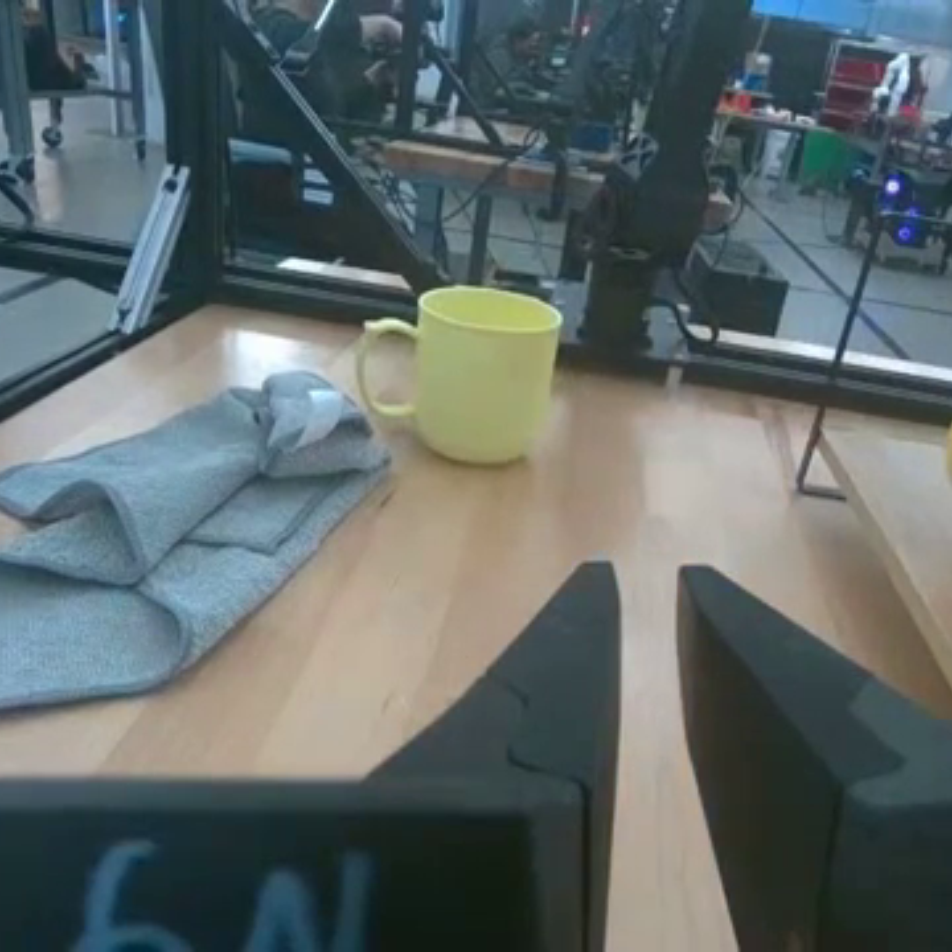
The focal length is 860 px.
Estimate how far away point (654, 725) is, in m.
0.344
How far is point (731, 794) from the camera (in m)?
0.083
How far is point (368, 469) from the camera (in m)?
0.478
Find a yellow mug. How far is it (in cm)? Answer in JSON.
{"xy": [479, 371], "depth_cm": 48.9}
